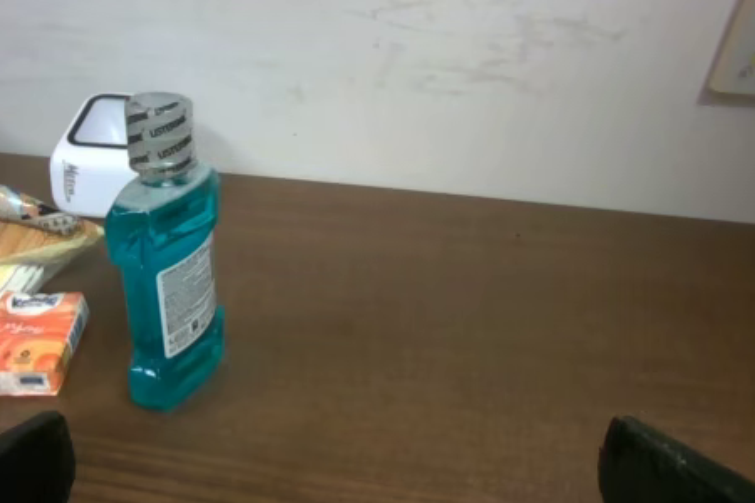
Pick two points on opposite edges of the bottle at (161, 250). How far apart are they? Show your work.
True span ~ 5.4 cm
Edges: (110, 252), (212, 250)
Span in pixels = sqrt((212 - 110)**2 + (252 - 250)**2) = 102 px
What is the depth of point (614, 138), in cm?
58.0
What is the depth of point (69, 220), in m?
0.378
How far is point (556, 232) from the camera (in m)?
0.561
